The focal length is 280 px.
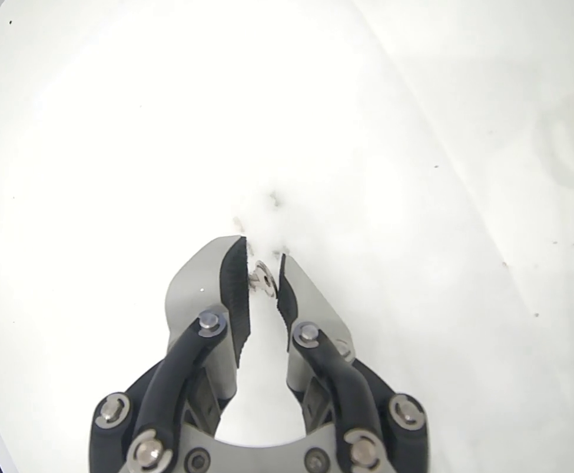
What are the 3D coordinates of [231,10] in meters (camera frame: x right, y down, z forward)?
(-0.030, -0.123, 0.158)

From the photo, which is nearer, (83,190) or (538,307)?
(538,307)

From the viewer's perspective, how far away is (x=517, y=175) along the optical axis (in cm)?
12.9

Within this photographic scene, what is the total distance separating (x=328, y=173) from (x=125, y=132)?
0.129 m

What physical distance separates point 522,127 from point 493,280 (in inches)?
2.71

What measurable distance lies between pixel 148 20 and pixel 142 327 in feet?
0.623

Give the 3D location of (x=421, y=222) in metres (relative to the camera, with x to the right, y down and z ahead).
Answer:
(0.064, -0.006, 0.137)

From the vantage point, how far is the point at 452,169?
0.136 meters

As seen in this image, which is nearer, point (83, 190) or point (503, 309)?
point (503, 309)

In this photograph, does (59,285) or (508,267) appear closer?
(508,267)

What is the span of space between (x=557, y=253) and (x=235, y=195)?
0.154m

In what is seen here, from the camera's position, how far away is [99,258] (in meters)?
0.177

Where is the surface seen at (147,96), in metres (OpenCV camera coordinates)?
(-0.084, -0.085, 0.170)

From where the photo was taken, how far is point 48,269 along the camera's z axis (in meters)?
0.188

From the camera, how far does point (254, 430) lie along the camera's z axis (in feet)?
0.495

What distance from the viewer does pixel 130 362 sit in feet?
0.566

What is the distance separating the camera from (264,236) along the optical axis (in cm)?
15.3

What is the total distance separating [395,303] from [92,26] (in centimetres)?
25.3

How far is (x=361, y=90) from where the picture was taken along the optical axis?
5.69 inches

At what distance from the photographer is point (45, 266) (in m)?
0.189

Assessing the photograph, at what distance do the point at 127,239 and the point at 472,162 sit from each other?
0.192 metres
